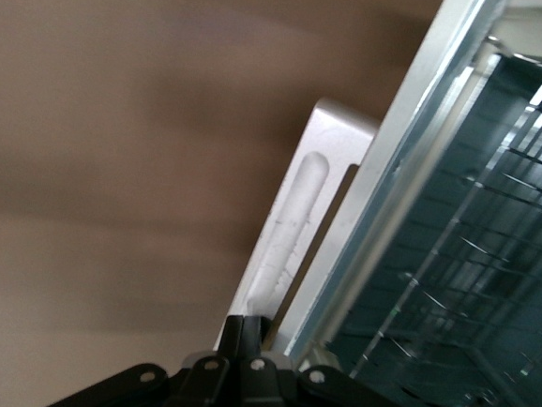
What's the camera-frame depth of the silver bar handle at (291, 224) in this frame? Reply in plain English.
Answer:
It's about 18cm away.
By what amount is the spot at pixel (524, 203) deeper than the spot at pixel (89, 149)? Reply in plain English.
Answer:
Approximately 5cm.
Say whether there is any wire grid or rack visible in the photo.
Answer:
Yes, a wire grid can be seen on the right, behind or reflected in a dark glassy surface.
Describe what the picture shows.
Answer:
A black gripper at the bottom edge is close to a silver bar handle on a metal-framed panel, with a dark bluish area containing a wire grid on the right and a blurry brown surface on the left.
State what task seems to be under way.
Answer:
The gripper seems to be reaching for the silver handle, probably to open or close the door or panel it's attached to.
